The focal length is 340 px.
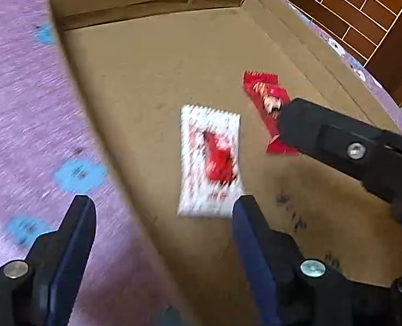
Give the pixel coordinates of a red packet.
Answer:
(259, 96)

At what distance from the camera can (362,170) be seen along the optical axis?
0.338 feet

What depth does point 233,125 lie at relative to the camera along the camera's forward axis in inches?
8.73

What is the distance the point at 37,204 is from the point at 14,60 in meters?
0.11

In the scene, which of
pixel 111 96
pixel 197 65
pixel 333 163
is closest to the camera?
pixel 333 163

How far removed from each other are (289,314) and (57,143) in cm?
16.4

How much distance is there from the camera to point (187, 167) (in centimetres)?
19.4

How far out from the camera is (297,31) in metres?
0.28

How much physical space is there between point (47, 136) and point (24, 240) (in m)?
0.07

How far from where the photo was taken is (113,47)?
0.789ft

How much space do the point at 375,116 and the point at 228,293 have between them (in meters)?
0.18

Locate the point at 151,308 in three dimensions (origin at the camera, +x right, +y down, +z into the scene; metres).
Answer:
(-0.023, 0.074, 0.158)

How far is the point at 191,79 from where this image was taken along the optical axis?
0.24 m

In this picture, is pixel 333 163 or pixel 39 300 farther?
pixel 333 163

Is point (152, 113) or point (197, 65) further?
point (197, 65)

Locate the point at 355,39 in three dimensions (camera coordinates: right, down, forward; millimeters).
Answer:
(428, -317, 805)

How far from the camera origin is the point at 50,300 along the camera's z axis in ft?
0.24

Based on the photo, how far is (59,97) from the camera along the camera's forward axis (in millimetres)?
205
